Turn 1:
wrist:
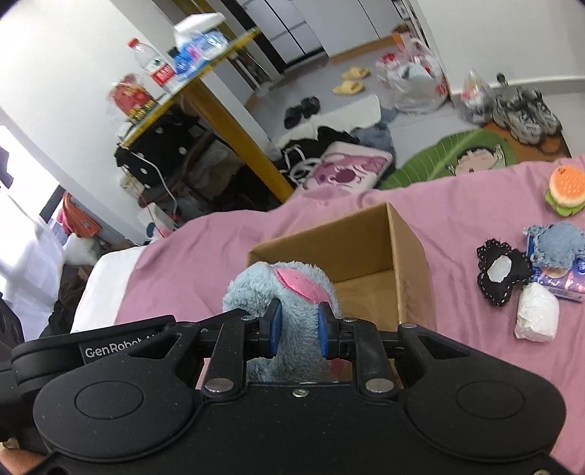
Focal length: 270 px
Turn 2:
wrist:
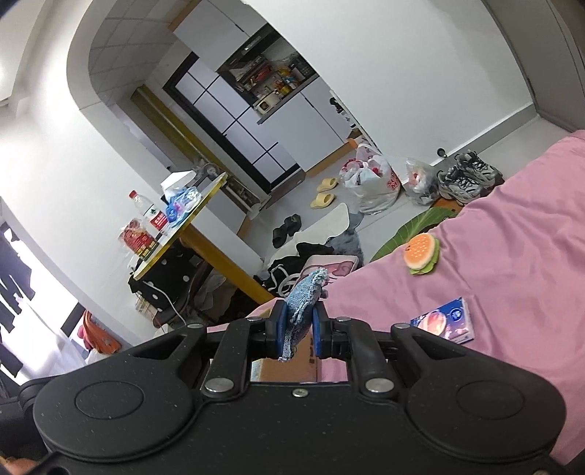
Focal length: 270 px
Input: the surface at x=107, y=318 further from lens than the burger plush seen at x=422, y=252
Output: yep
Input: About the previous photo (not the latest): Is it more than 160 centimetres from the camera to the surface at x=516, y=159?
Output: nope
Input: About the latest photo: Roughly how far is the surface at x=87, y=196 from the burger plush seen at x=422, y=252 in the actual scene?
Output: 177.7 centimetres
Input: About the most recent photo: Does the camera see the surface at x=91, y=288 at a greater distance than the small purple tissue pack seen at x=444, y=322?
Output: yep
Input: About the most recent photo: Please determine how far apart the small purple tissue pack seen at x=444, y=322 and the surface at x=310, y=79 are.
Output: 233.2 centimetres
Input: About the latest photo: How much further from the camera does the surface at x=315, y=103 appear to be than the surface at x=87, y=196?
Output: 87.1 centimetres
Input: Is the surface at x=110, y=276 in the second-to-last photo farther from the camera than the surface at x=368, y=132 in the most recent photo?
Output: nope
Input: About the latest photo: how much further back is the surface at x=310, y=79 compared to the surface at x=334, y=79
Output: 102.3 centimetres
